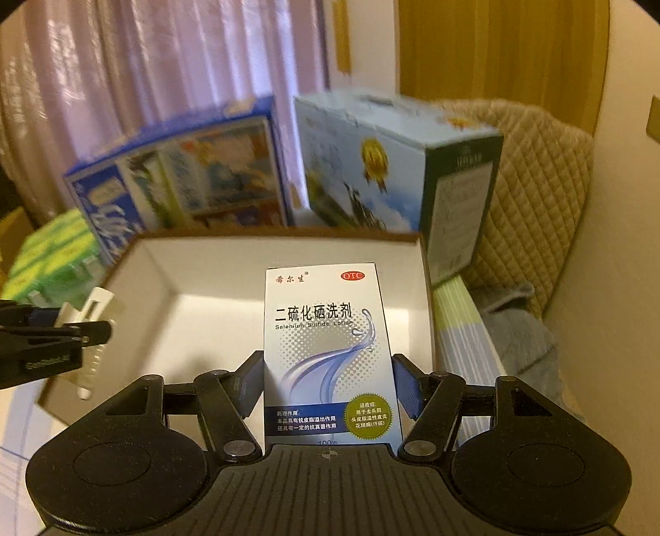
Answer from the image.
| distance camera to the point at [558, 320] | 706 mm |
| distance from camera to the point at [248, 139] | 284 mm |
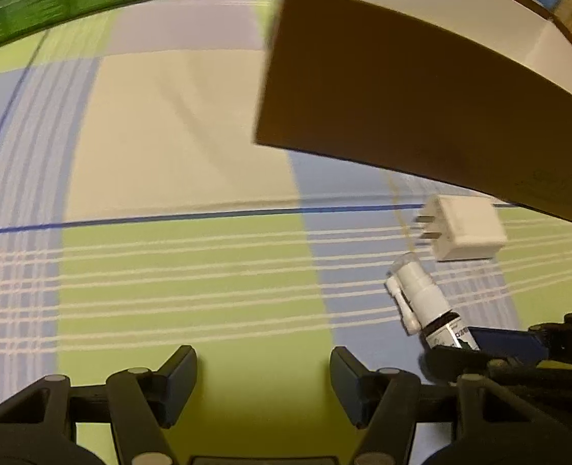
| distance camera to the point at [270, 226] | 227 mm |
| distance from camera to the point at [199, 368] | 177 mm |
